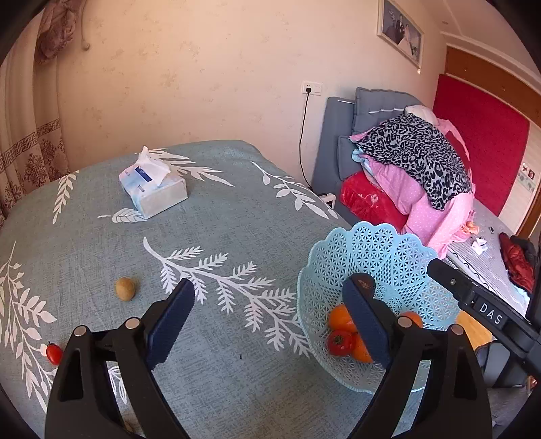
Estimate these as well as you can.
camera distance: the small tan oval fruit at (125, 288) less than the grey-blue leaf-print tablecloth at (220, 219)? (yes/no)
yes

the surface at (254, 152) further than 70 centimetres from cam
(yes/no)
no

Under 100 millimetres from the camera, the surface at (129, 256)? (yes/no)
no

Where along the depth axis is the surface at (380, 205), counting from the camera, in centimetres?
119.5 centimetres

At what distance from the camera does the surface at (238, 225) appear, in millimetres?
319 millimetres

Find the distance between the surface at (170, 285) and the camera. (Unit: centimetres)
22.5 centimetres

